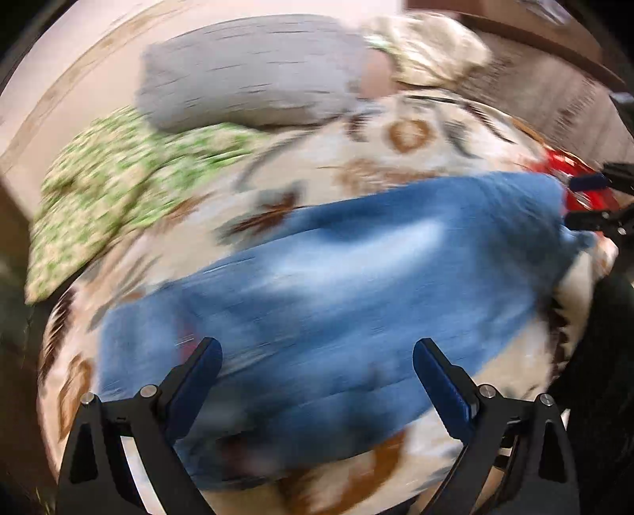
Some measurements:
Depth estimate for the spot at (x=267, y=246), please. A rough figure will do. 22 centimeters.
Where in the image do you see a leaf-patterned blanket, and how far from the camera (in cm)? (x=396, y=159), 35 centimeters
Need depth of the spot at (x=205, y=84) from the camera. A rough figure will do. 36 centimeters.
